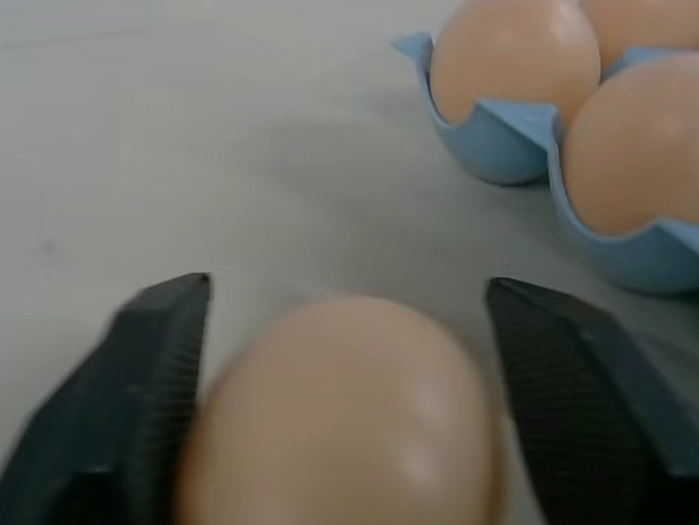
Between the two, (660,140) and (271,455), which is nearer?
(271,455)

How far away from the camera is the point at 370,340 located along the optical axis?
0.081 m

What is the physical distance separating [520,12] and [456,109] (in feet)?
0.081

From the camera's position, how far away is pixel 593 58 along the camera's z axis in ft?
0.448

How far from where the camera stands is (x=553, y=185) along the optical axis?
0.399 ft

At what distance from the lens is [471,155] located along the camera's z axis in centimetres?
14.4

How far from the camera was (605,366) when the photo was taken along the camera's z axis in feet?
0.234

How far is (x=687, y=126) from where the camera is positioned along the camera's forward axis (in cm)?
10.1

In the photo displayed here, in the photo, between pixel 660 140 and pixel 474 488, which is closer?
pixel 474 488

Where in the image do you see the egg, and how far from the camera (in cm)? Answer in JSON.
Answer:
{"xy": [340, 457], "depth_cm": 6.8}

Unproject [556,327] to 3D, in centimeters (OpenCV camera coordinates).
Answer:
(2.8, 0.9, 8.2)

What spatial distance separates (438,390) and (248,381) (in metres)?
0.025

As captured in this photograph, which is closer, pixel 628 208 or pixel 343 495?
pixel 343 495

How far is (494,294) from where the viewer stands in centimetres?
11.0

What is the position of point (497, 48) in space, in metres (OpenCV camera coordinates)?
(0.032, -0.046, 0.129)

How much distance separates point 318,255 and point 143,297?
57 mm

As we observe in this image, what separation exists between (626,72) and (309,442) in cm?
9.3

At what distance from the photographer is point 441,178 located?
158 millimetres
